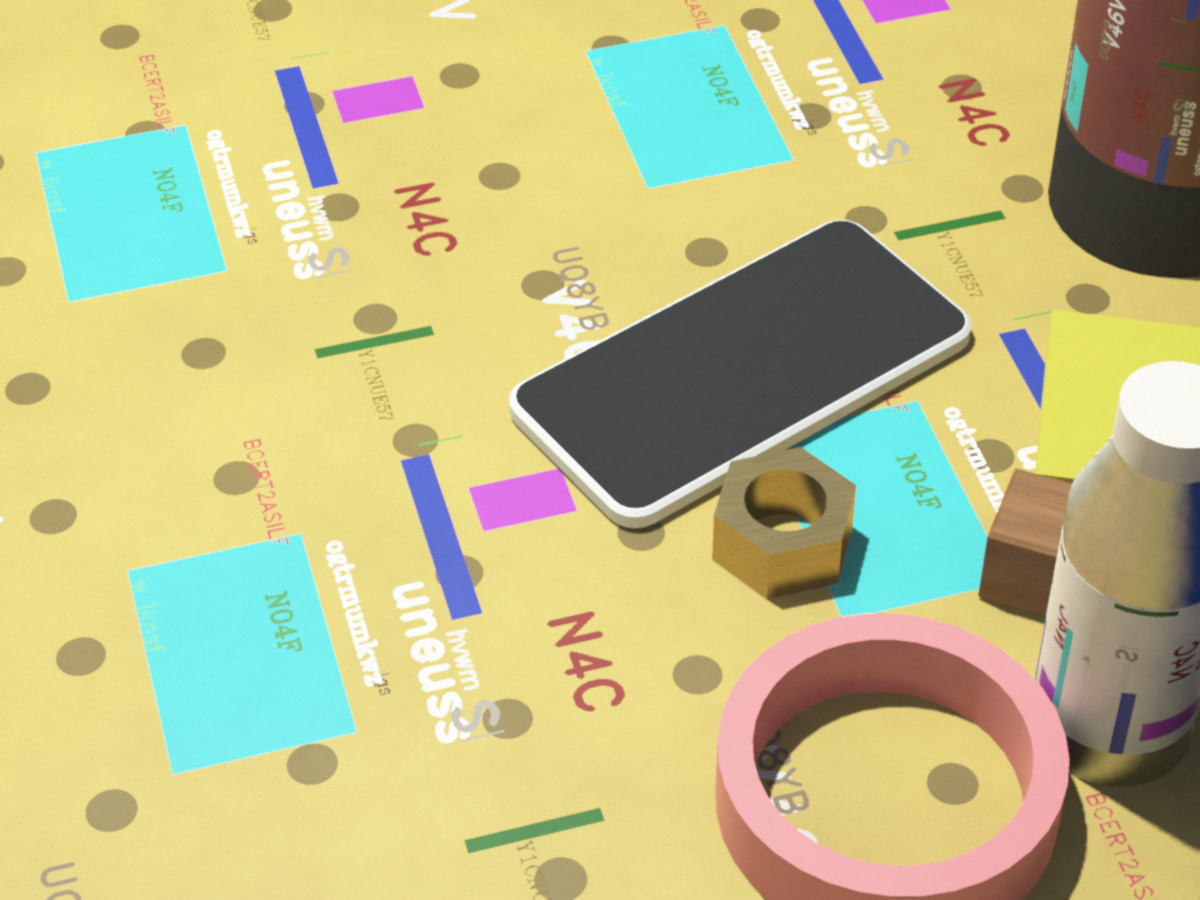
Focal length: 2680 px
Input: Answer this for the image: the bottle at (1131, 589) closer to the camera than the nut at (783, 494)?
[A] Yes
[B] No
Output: A
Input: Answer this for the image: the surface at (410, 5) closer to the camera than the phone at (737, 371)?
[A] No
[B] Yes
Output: A
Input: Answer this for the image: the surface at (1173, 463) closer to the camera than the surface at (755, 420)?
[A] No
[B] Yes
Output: B
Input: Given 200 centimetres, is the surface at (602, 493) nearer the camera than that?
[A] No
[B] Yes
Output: B
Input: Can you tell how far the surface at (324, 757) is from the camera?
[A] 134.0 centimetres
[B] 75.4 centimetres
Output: B
